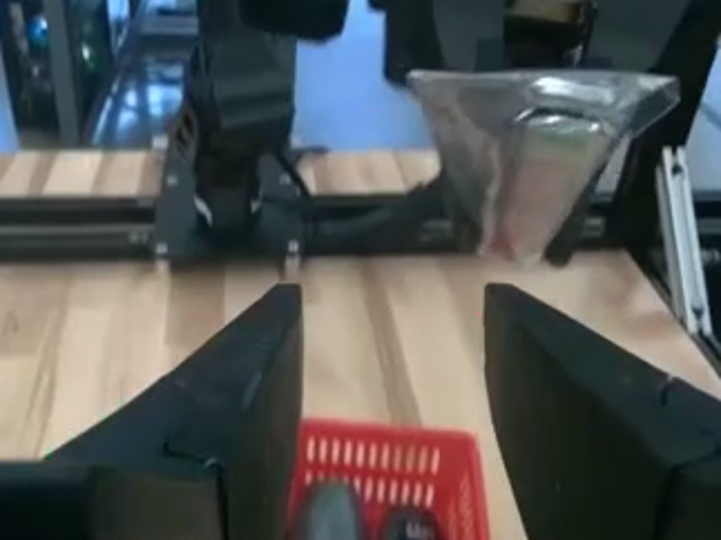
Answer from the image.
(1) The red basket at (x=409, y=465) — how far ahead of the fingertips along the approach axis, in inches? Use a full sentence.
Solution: The red basket at (x=409, y=465) lies ahead of the gripper tips, along the gripper axis, by 9.3 in.
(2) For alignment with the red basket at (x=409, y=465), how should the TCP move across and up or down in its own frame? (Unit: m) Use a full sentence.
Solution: Aligning the claw with the red basket at (x=409, y=465) in the gripper frame takes 0.030 m to the right and 0.232 m down.
